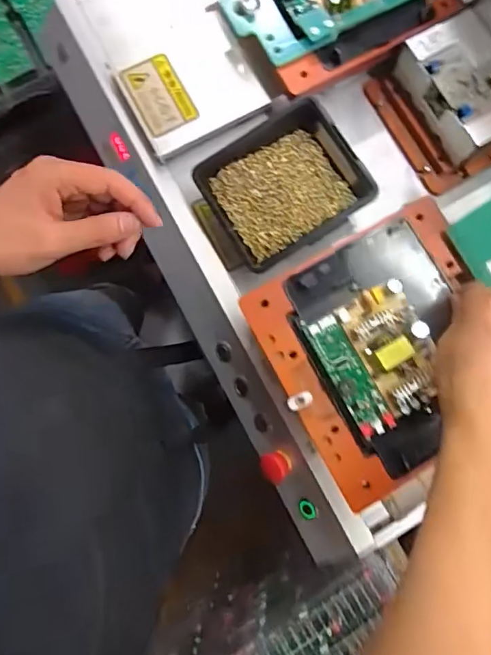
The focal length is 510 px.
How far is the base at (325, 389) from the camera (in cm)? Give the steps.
Edges: (316, 256), (429, 459)
True size ≈ 19.3 cm
Size in the image = sqrt((429 - 316)^2 + (459 - 256)^2) = 232 px
Distance = focal length * true size / size in the image = 510 * 19.3 / 232 = 42.4 cm
